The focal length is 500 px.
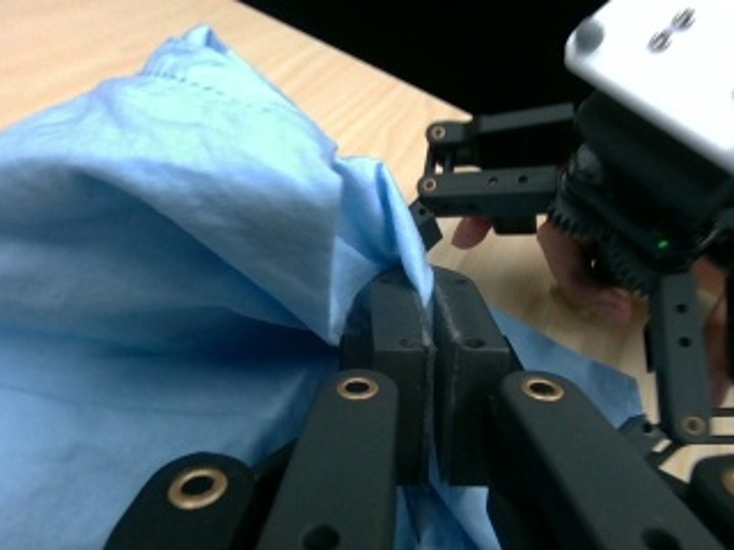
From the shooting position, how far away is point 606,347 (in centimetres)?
23.6

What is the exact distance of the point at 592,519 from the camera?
0.048 metres

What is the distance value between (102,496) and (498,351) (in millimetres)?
118

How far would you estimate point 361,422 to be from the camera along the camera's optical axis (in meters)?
0.064

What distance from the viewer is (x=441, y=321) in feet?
0.294

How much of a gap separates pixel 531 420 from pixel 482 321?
0.083 feet

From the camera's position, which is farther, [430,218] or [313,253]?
[430,218]

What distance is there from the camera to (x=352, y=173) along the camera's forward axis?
3.86 inches

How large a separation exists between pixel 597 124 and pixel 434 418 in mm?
97

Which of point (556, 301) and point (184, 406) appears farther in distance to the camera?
point (556, 301)

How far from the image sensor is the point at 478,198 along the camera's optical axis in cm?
17.6

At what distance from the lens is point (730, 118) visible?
10.4cm

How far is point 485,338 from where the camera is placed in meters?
0.081

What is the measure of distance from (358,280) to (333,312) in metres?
0.011

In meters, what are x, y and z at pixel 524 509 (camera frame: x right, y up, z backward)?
(0.021, -0.032, -0.067)

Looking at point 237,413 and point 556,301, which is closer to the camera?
point 237,413

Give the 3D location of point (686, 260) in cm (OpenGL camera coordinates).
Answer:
(9.4, 0.4, -14.5)

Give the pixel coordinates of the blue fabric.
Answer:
(120, 285)
